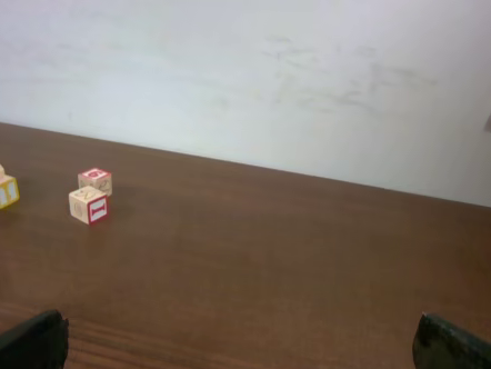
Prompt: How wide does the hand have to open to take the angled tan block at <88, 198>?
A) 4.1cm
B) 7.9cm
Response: A

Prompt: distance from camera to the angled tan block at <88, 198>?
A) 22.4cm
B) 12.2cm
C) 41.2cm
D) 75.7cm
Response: C

